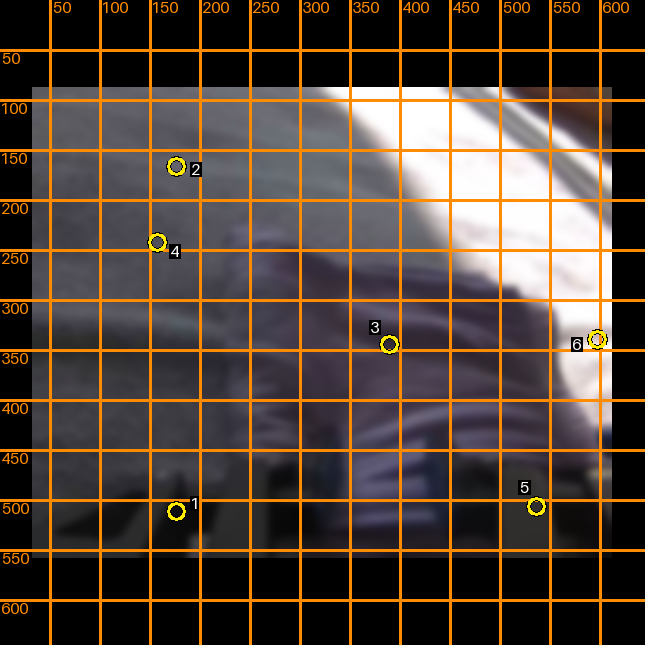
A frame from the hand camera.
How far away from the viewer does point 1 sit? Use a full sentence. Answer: Point 1 sits 8.5 centimeters from the camera.
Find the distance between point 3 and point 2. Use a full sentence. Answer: A string stretched from point 3 to point 2 would measure 17.3 centimeters.
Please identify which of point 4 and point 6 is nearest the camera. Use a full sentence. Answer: Comparing how far point 4 and point 6 are from the camera, the nearer is point 4.
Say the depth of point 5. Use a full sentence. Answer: The depth of point 5 is 7.8 centimeters.
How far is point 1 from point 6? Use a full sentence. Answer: Going straight from point 1 to point 6 covers 31.0 centimeters.
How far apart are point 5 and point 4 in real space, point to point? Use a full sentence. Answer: The distance separating point 5 and point 4 is roughly 20.3 centimeters.
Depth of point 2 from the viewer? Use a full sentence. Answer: Measured from the camera, point 2 is 28.2 centimeters away.
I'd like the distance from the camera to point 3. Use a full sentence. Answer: The z-distance from the camera to point 3 is 19.2 centimeters.
